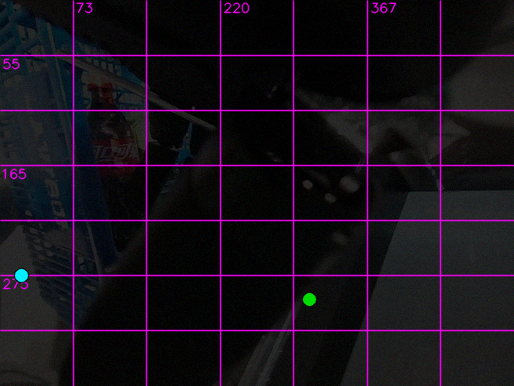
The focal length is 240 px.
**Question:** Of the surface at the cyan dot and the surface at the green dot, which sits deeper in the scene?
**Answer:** The surface at the green dot

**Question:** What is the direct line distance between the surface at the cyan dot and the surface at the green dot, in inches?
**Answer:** 22.0in

